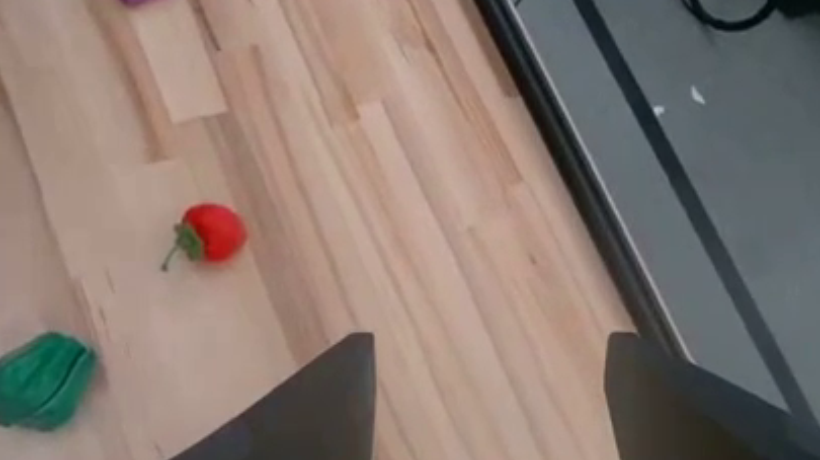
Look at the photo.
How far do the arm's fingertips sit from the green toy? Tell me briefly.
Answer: From the end effector fingertips to the green toy it is 34.2 cm.
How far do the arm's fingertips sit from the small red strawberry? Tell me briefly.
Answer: From the end effector fingertips to the small red strawberry it is 35.3 cm.
